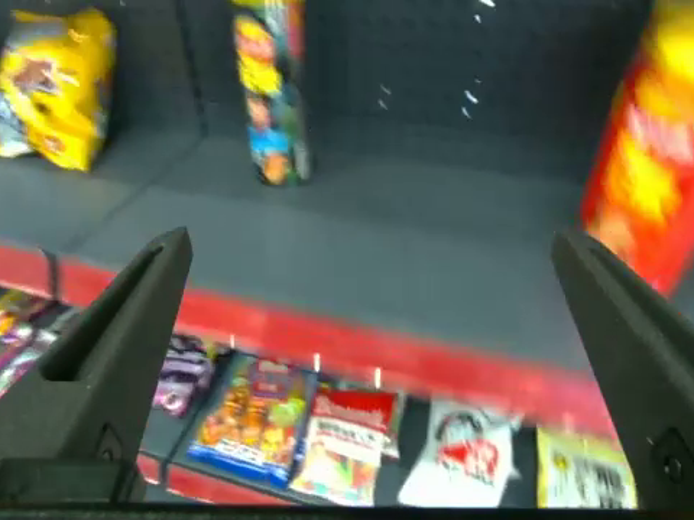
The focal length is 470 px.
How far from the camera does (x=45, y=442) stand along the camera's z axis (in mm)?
65

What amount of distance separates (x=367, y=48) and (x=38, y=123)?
403 millimetres

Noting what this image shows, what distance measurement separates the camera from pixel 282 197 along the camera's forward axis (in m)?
0.537

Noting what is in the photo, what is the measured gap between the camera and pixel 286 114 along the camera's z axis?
0.491m

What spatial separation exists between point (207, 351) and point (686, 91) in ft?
2.542

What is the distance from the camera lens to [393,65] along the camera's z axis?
0.554 m

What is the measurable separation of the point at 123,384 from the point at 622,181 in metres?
0.344

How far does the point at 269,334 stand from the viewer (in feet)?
1.316

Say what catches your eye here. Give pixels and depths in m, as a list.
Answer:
- yellow bag (52,84): 0.566 m
- dark chip can (269,94): 0.475 m
- blurred red can (688,146): 0.291 m
- shelf (450,239): 0.478 m

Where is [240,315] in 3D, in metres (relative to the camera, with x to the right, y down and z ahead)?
(-0.090, 0.047, 0.403)

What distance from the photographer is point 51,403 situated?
0.071 metres

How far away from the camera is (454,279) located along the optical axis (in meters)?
0.430

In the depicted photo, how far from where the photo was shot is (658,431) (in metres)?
0.083

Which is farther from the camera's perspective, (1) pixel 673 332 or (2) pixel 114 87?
(2) pixel 114 87

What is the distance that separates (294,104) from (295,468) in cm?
51.4

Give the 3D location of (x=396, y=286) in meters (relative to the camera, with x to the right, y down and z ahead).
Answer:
(0.044, 0.024, 0.419)

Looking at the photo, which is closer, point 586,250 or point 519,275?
point 586,250
